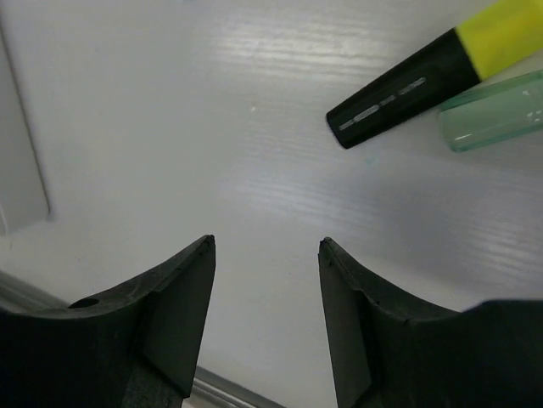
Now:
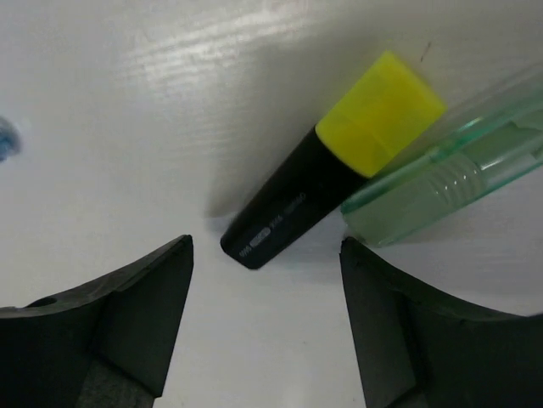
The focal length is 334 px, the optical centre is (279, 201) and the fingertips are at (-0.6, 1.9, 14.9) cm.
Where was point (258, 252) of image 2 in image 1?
[356, 129]
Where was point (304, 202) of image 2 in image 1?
[421, 85]
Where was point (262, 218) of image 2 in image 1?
[377, 95]
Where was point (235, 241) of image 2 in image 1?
[338, 115]
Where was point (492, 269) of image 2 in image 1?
out of view
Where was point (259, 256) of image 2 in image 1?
[354, 133]
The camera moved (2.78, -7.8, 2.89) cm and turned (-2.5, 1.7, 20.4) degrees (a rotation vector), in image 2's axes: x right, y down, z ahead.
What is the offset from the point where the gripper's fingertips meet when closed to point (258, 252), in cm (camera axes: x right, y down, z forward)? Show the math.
Match in image 1: (356, 129)
Lens distortion: small
Corrected for the turn = (356, 129) rotated by (2.5, -1.7, -20.4) degrees = (314, 93)
Disparity in y = 93 - 252 = -159 px
Pixels from centre = 93 - 201 = -108 px
Depth = (focal length * move down - pixels from centre * move ahead) / disparity = (334 * (-7.8) - (-108) * 2.89) / (-159) = (-2605.2 - (-312.12)) / (-159) = -2293.08 / (-159) = 14.4 cm
Right of the camera = (x - centre x) * depth / focal length = (258 - 279) * 14.4 / 334 = -0.9 cm
Down from the camera = (y - centre y) * depth / focal length = (252 - 201) * 14.4 / 334 = 2.2 cm
Offset = (right, down, depth) - fingertips = (-0.9, 2.2, 14.4) - (-0.6, 1.9, 14.9) = (-0.3, 0.3, -0.5) cm
Between the fingers? yes
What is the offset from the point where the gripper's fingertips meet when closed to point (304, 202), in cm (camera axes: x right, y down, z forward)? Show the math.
Match in image 1: (421, 85)
Lens distortion: small
Corrected for the turn = (421, 85) rotated by (2.5, -1.7, -20.4) degrees = (360, 29)
Disparity in y = 29 - 202 = -173 px
Pixels from centre = 29 - 201 = -172 px
Depth = (focal length * move down - pixels from centre * move ahead) / disparity = (334 * (-7.8) - (-172) * 2.89) / (-173) = (-2605.2 - (-497.08)) / (-173) = -2108.12 / (-173) = 12.2 cm
Right of the camera = (x - centre x) * depth / focal length = (304 - 279) * 12.2 / 334 = 0.9 cm
Down from the camera = (y - centre y) * depth / focal length = (202 - 201) * 12.2 / 334 = 0.0 cm
Offset = (right, down, depth) - fingertips = (0.9, 0.0, 12.2) - (-0.6, 1.9, 14.9) = (1.5, -1.9, -2.7) cm
Between the fingers? no
